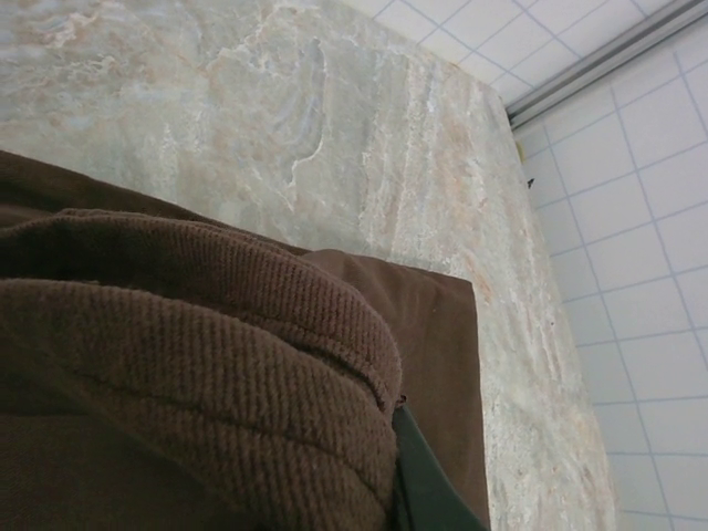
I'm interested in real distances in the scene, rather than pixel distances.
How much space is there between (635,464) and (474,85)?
0.54 meters

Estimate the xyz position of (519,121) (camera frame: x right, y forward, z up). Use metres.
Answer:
(0.250, 0.673, 0.226)

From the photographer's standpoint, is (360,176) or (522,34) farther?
(522,34)

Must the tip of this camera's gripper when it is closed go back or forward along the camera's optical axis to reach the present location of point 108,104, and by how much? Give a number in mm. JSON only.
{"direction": "forward", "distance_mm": 157}

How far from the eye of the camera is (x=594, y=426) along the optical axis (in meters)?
0.51

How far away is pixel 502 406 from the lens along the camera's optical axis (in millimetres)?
408

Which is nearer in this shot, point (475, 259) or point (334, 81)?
point (334, 81)

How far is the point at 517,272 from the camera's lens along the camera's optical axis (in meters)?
0.51

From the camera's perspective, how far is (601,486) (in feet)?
1.58

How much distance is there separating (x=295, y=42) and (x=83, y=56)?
0.18m

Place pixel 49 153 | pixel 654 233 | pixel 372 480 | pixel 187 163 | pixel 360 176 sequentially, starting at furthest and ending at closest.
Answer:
pixel 654 233 → pixel 360 176 → pixel 187 163 → pixel 49 153 → pixel 372 480

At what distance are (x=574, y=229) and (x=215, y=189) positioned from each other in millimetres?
534

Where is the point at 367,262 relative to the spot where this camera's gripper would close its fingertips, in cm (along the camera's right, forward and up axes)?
(0.5, 23.7, 3.8)

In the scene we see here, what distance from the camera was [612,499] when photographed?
0.49 metres

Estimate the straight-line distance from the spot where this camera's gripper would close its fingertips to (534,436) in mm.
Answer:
399

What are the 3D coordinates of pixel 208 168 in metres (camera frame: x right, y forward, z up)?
(-0.098, 0.283, 0.064)

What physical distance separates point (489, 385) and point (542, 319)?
150 mm

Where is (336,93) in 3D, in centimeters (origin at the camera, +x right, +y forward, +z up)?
(-2.0, 39.2, 15.7)

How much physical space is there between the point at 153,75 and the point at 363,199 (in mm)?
178

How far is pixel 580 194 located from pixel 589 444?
0.34 meters

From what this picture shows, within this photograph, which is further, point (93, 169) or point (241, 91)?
point (241, 91)

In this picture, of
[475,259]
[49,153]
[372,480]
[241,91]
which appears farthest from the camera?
[475,259]

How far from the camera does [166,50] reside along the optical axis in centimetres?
28.9

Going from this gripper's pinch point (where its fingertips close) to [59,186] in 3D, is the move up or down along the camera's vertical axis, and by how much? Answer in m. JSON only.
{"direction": "up", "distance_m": 0.073}

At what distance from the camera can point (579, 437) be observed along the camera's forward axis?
48.2cm

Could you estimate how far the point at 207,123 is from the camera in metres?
0.29

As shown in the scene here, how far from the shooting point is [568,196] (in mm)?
637
